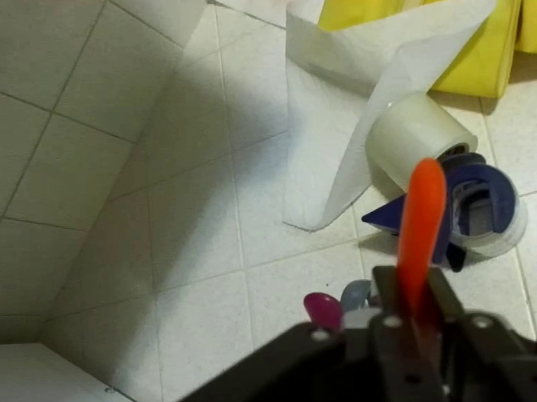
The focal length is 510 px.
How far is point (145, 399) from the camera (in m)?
0.48
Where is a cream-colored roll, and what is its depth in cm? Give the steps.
Location: (415, 133)
Edges: (390, 176), (445, 111)
Size in pixels = √((445 − 390)² + (176 − 111)²) = 85 px
Actual size ≈ 5.4 cm
Depth = focal length × actual size / size in pixels = 510 × 5.4 / 85 = 32.4 cm
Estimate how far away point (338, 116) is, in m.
0.41
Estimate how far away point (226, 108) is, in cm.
47.6
